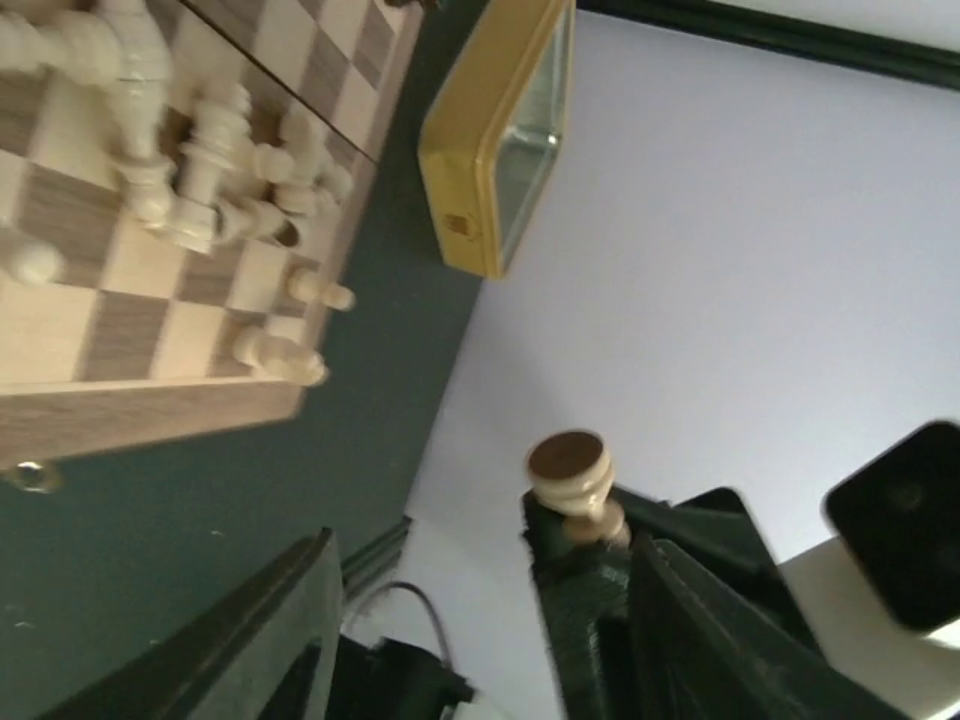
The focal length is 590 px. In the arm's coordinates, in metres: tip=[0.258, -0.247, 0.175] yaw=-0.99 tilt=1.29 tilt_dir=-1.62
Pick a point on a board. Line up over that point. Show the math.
Board: at (122, 344)
Spot straight below the gripper: left of the picture
Gap right in the picture ≈ 0.035 m
Gap up in the picture ≈ -0.061 m
Picture right, in the arm's axes = (cos(yaw), sin(yaw)) = (cos(-0.99), sin(-0.99)) = (0.549, -0.836)
Picture up, in the arm's axes = (-sin(yaw), cos(yaw)) = (0.836, 0.549)
Move = gap right · picture right + gap up · picture up = 0.035 · (0.549, -0.836) + (-0.061) · (0.836, 0.549) = (-0.032, -0.063) m
Target = tip + move = (0.258, -0.247) + (-0.032, -0.063) = (0.226, -0.310) m
Distance to move = √((-0.032)² + (-0.063)²) = 0.071 m
Already lined up (within 0.02 m)? 0.071 ≥ 0.02, so no
